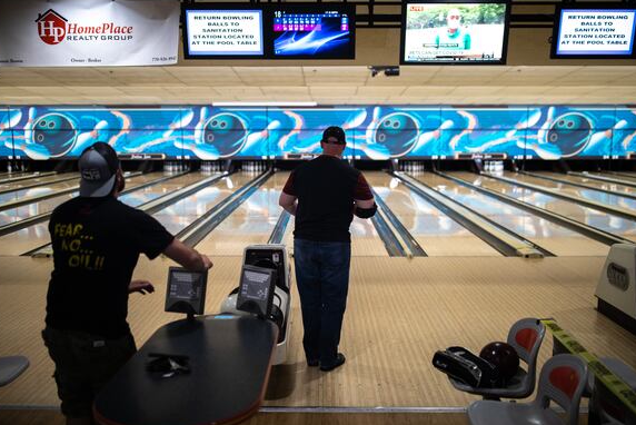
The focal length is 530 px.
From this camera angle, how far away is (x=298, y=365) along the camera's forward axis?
298 cm

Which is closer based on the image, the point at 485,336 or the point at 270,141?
the point at 485,336

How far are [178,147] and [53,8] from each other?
10093 millimetres

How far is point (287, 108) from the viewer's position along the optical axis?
1422 cm

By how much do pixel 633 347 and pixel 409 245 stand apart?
2961mm

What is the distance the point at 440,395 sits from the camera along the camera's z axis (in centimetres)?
264

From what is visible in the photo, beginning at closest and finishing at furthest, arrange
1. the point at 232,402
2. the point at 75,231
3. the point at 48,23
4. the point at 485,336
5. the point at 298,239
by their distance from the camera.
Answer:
the point at 232,402 < the point at 75,231 < the point at 298,239 < the point at 485,336 < the point at 48,23

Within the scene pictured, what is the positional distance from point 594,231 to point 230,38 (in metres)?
4.87

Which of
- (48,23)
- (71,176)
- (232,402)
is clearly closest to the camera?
(232,402)

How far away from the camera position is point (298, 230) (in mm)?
2812

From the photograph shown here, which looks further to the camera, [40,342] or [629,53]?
[629,53]

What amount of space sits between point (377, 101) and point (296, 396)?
11478 millimetres

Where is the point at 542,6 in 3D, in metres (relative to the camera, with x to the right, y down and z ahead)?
(2.39, -2.20, 5.70)

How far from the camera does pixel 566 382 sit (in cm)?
179

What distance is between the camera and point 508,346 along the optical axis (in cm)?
223

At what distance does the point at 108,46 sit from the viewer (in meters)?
4.58

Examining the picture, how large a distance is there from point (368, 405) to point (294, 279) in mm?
2262

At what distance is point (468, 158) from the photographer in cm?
1458

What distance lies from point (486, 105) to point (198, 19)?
36.1ft

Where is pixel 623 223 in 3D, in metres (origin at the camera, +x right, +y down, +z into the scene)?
(4.05, 0.14, 7.09)

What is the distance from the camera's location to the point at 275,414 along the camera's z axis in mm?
2455

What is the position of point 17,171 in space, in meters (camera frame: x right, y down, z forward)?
(-8.24, -1.11, 14.60)

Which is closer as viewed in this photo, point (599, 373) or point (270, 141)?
point (599, 373)
